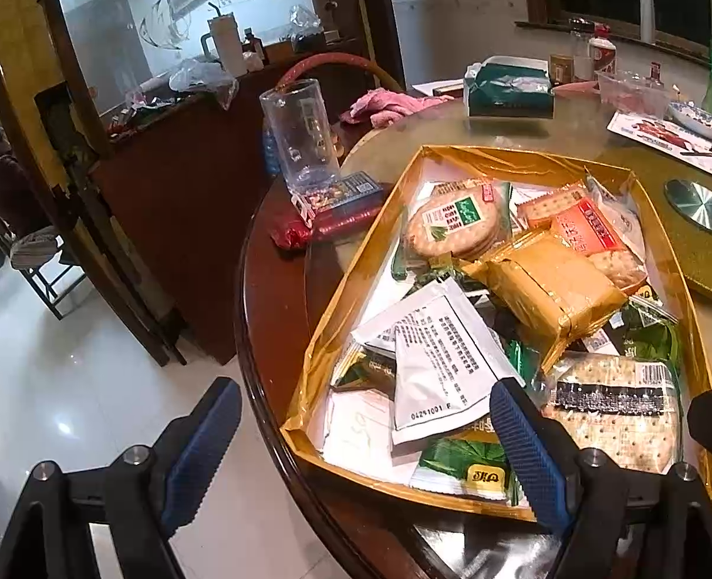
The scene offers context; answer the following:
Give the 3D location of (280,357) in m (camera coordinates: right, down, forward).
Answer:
(-0.062, 0.056, 0.288)

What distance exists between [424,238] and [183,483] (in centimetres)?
22.7

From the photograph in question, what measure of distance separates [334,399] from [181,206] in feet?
3.576

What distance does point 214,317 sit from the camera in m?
1.274

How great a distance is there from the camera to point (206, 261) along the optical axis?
1.198 m

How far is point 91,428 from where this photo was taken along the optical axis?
1.137 metres

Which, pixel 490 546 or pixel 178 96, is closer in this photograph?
pixel 490 546

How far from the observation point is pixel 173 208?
1059 mm

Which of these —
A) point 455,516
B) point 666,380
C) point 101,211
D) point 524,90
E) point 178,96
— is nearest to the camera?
point 666,380

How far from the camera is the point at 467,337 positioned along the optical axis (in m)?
0.180

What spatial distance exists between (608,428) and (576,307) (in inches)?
2.32

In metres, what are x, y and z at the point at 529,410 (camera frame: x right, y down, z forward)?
(0.049, 0.034, 0.090)

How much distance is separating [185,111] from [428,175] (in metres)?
1.003

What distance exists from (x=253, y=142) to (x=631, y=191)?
1.194m

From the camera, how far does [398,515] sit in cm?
16.7

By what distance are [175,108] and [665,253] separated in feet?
4.087

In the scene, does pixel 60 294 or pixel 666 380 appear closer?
pixel 666 380

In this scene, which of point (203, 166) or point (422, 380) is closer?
point (422, 380)

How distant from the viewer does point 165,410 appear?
3.805 feet

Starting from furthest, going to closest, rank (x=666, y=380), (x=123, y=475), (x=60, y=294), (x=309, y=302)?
1. (x=60, y=294)
2. (x=309, y=302)
3. (x=666, y=380)
4. (x=123, y=475)

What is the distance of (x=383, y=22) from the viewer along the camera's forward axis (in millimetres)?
1446

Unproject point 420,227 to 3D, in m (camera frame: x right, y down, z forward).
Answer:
(0.049, -0.047, 0.270)

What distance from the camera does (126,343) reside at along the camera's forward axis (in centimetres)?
143.8
